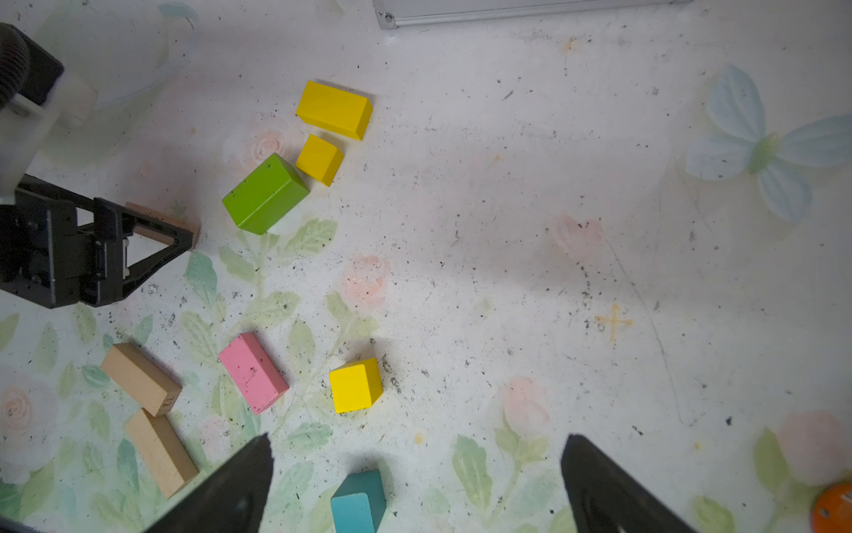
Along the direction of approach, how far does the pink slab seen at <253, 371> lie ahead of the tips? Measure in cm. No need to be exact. About 13 centimetres, forward only.
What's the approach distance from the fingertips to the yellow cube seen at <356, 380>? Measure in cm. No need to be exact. The yellow cube seen at <356, 380>: 11 centimetres.
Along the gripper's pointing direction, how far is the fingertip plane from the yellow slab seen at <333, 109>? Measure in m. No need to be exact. I'd say 0.23 metres.
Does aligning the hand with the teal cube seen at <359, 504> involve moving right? Nope
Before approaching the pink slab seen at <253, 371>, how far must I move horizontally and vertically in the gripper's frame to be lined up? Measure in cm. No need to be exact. The alignment correction needed for the pink slab seen at <253, 371> in gripper coordinates is 14 centimetres to the left and 9 centimetres down.
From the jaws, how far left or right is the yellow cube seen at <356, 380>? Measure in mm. Estimate: 44 millimetres to the left.
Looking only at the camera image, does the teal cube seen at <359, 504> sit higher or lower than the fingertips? In the camera image, the teal cube seen at <359, 504> appears lower than the fingertips.
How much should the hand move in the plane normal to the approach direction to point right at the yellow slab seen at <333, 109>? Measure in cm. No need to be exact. Shift 7 centimetres to the left and 10 centimetres up.
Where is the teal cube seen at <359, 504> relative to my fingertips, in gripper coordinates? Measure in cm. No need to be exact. The hand-frame displacement from the fingertips to the teal cube seen at <359, 504> is 4 centimetres to the left, 14 centimetres down and 6 centimetres forward.
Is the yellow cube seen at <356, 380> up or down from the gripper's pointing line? It's down.
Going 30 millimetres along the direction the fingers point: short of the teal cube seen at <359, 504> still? Yep
